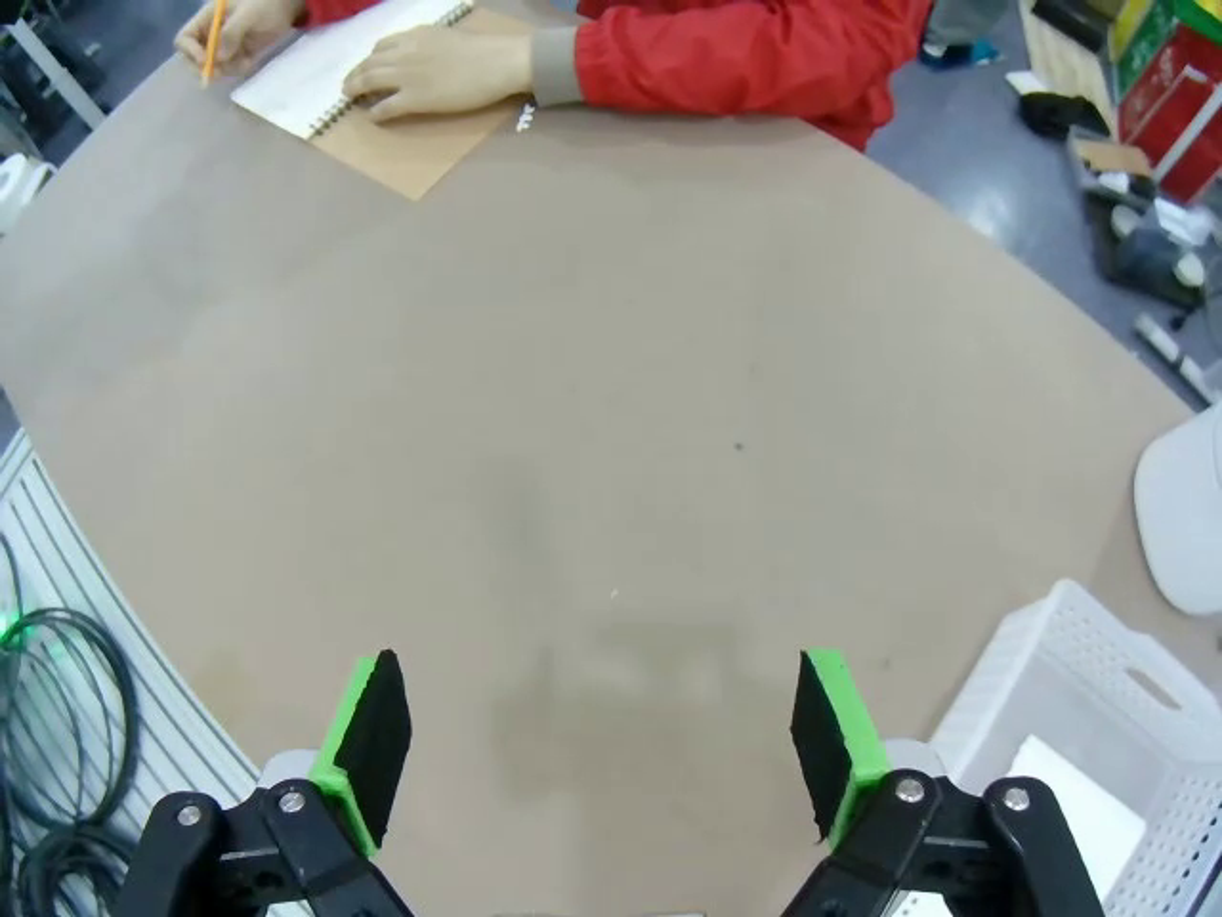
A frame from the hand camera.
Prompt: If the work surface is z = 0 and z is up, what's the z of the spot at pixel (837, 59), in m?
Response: 0.058 meters

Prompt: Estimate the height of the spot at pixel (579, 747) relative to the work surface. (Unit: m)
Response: 0.000 meters

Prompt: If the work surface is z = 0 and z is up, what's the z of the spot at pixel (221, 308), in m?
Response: 0.000 meters

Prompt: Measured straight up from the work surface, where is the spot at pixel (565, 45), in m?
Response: 0.053 meters

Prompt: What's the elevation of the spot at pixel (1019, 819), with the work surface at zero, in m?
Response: 0.298 meters

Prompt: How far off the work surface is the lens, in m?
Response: 0.391 meters

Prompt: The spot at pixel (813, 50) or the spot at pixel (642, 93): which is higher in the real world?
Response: the spot at pixel (813, 50)

